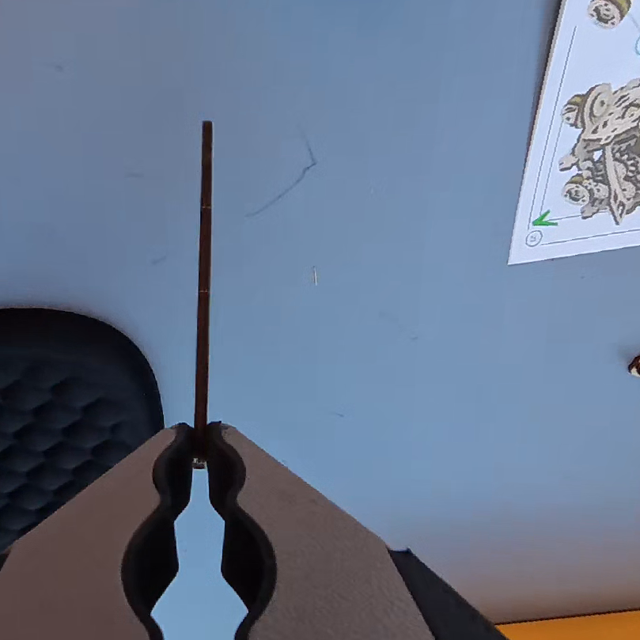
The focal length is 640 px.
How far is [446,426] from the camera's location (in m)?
0.331

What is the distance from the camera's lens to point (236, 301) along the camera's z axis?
0.909 ft

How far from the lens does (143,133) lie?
9.55 inches

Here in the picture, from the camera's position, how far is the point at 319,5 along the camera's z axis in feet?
0.792

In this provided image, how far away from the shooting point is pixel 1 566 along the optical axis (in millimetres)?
80

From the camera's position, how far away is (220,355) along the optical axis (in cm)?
28.6

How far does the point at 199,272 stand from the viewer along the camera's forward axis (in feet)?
0.864

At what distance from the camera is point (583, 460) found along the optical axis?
36.0 centimetres
